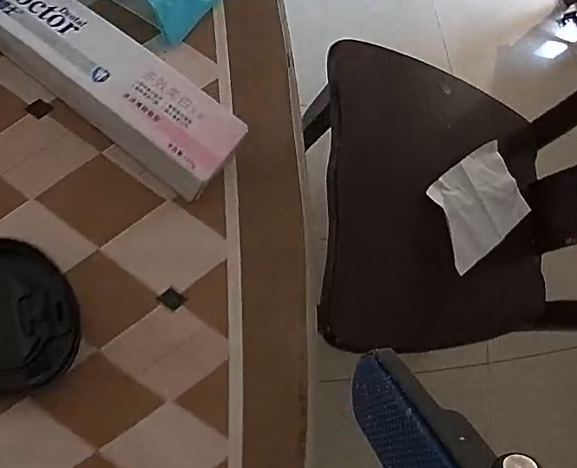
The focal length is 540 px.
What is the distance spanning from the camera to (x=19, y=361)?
269 millimetres

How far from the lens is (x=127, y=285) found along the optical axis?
304mm

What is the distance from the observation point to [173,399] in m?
0.298

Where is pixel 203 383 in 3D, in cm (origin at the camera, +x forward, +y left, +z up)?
(30.5, 4.7, -8.9)

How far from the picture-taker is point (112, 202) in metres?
0.311

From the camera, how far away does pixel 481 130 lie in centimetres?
82.2

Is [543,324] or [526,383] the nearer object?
[543,324]

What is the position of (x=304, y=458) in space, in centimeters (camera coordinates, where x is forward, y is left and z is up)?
(31.5, -1.6, -13.9)

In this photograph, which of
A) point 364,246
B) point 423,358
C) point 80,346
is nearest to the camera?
point 80,346

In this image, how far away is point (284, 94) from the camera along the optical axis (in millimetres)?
361

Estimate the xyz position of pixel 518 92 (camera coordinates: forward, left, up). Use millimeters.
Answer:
(1455, -709, 394)

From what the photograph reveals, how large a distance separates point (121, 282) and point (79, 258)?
29mm

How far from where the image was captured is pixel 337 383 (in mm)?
1067

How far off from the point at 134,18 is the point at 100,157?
109mm

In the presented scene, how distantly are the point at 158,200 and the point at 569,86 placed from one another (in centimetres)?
167.0

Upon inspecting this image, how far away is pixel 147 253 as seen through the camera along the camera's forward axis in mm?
311

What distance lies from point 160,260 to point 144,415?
0.094 meters

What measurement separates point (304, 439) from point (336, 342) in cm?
36.0

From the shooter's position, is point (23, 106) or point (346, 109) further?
point (346, 109)

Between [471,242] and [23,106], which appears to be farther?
[471,242]

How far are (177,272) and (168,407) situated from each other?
0.081 m

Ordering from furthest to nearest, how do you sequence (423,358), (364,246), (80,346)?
(423,358)
(364,246)
(80,346)

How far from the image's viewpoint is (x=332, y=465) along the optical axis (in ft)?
3.383
